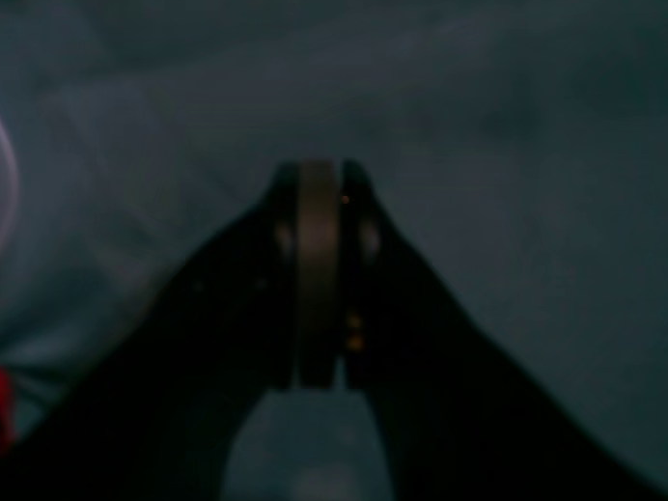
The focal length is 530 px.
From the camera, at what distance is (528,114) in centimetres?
13.7

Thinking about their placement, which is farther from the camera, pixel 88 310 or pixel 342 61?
pixel 88 310

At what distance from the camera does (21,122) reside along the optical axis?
21.7 centimetres

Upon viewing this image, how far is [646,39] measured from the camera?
0.124 m

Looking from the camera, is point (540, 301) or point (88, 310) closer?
point (540, 301)

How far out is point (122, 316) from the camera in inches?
8.21

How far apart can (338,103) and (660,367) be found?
112 millimetres

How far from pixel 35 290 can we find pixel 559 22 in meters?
0.226

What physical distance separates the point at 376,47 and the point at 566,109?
0.179ft

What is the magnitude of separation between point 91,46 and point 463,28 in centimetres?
14.0

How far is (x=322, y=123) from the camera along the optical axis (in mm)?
162

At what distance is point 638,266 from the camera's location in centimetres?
13.2

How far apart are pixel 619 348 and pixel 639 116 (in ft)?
0.191

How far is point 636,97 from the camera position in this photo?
0.127m

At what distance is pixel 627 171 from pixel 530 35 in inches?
1.65

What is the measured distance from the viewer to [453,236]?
15.0 cm

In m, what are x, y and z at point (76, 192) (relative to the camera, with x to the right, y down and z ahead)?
(-0.105, -0.024, 0.210)

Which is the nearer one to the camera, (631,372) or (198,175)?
(631,372)

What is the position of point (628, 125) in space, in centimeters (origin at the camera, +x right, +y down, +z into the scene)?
(7.1, -3.0, 12.8)

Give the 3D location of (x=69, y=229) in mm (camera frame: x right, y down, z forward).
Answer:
(-110, -9, 215)

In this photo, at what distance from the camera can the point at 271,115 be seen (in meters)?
0.169
